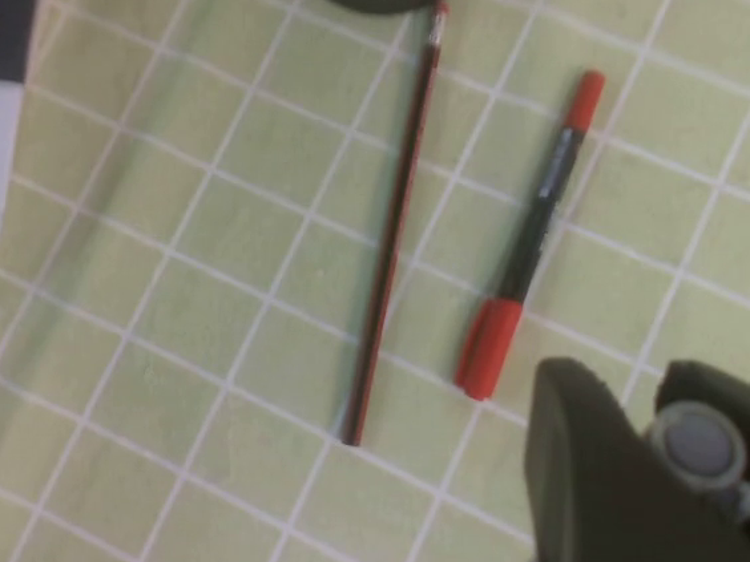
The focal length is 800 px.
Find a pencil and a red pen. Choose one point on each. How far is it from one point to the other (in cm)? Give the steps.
Pencil: pixel (394, 229), depth ≈ 33.3 cm
Red pen: pixel (531, 234), depth ≈ 32.3 cm
Offset across the image ≈ 5.4 cm
Depth offset = 33.3 − 32.3 = 1.0 cm
Straight-line distance = √(offset across the image² + depth offset²) = √(5.4² + 1.0²) = 5.5 cm
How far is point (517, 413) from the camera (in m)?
0.319
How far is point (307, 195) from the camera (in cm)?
34.2
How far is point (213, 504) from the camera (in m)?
0.327
